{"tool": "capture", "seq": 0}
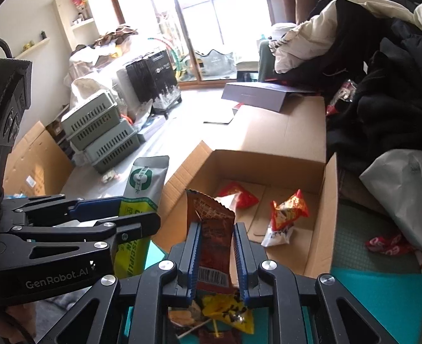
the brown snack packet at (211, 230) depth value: 11.3 cm
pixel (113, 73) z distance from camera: 147.4 cm
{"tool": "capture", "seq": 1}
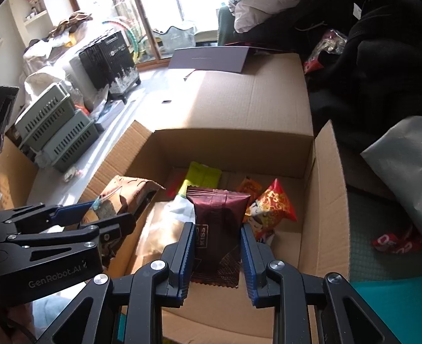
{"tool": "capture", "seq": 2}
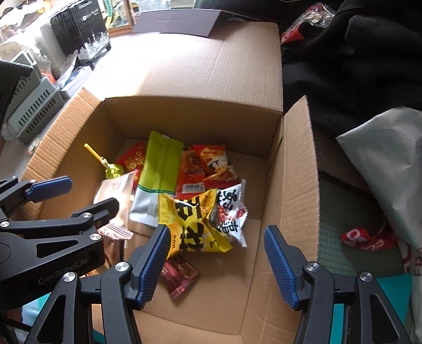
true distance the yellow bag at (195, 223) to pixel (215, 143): 11.9 cm
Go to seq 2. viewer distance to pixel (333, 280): 6.1 cm
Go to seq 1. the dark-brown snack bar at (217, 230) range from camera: 11.1 cm
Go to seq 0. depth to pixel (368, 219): 28.0 cm
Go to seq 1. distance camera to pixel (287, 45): 38.0 cm
